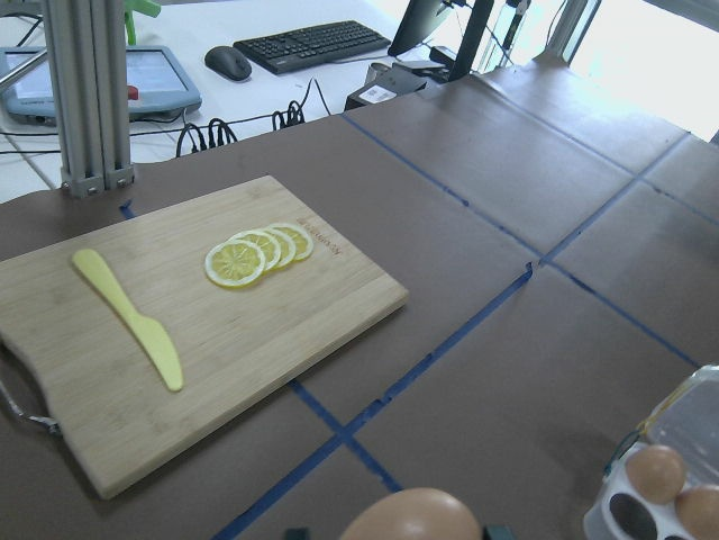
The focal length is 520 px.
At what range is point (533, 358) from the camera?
56.5 centimetres

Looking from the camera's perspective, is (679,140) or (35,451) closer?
(35,451)

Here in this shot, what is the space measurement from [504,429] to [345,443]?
0.516ft

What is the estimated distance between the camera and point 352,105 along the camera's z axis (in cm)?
101.0

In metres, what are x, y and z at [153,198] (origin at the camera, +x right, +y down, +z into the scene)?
(-0.233, -0.084, 0.590)

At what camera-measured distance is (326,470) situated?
16.15 inches

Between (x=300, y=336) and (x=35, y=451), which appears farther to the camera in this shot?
(x=300, y=336)

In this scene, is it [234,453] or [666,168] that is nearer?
[234,453]

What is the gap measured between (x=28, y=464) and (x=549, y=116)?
42.62 inches

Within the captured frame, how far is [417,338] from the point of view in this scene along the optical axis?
0.54m

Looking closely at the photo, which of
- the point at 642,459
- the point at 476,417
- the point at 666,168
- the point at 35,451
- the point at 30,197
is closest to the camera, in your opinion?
the point at 35,451

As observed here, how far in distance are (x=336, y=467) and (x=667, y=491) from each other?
0.26 m

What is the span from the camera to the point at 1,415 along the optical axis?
0.37 meters

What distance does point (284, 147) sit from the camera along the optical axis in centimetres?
74.3

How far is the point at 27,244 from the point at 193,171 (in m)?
0.21

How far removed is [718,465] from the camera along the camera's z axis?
0.44m

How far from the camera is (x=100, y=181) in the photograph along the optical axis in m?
0.57

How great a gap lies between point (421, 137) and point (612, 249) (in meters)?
0.35

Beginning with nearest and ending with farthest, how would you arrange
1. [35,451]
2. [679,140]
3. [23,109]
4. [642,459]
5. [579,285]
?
[35,451]
[642,459]
[579,285]
[23,109]
[679,140]

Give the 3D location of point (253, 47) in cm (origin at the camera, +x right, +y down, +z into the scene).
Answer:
(-23.6, -49.9, 115.8)

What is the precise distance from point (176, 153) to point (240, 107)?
23.1 centimetres

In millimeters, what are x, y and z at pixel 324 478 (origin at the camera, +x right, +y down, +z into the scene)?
(-28, 159, 405)

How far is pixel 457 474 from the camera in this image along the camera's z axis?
44.0 cm
